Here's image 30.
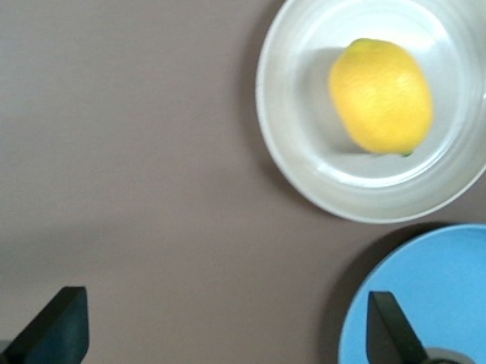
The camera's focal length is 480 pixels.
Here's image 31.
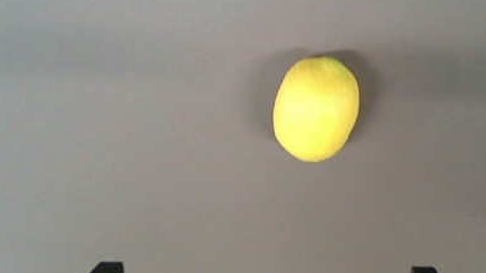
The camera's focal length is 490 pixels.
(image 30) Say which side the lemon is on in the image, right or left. right
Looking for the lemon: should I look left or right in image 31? right
